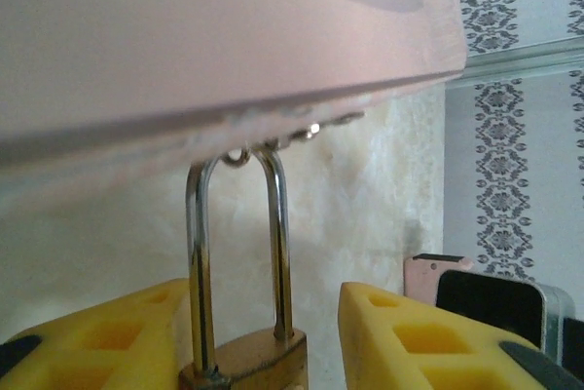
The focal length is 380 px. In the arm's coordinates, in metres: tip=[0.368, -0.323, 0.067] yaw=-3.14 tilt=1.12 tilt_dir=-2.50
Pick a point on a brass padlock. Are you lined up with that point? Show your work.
Brass padlock: pixel (267, 358)
Where the gripper would land if lowered straight down: (132, 276)
Error right in the image ≈ -0.012 m (measured parallel to the ground, though from here the point appears right of the landing spot)
Error up in the image ≈ -0.008 m
Image right, in the arm's axes = (cos(yaw), sin(yaw)) = (cos(-3.14), sin(-3.14)) = (-1.000, -0.002)
Image up, in the arm's axes = (-sin(yaw), cos(yaw)) = (0.002, -1.000)
Move = error right × image right + error up × image up = -0.012 × (-1.000, -0.002) + (-0.008) × (0.002, -1.000) = (0.012, 0.008) m
New position = tip + move = (0.368, -0.323) + (0.012, 0.008) = (0.380, -0.315) m
Length of the move = √(0.012² + 0.008²) = 0.014 m
Lined up (within 0.02 m)? 0.014 < 0.02, so yes
